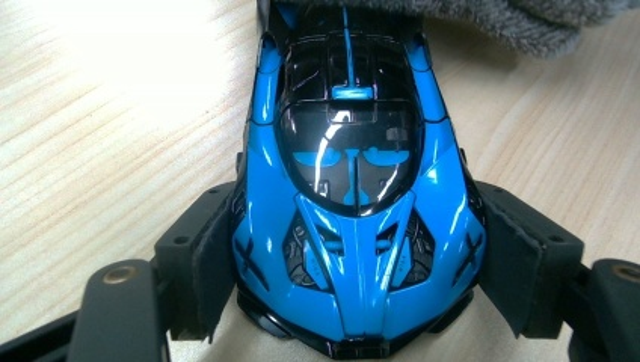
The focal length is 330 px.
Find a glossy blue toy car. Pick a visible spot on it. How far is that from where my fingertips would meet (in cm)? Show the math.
Where the fingertips would meet: at (348, 202), depth ~ 11.4 cm
Glossy blue toy car: at (358, 239), depth ~ 7.5 cm
Forward = object depth - fingertip depth = 7.5 - 11.4 = -3.9 cm
Right of the fingertips ~ -0.1 cm
Down from the fingertips ~ 0.6 cm
Distance = sqrt(forward**2 + right**2 + down**2) = sqrt((-3.9)**2 + (-0.1)**2 + 0.6**2) = 3.9 cm
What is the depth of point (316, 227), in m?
0.077
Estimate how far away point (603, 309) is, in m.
0.048
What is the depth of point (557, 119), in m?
0.133
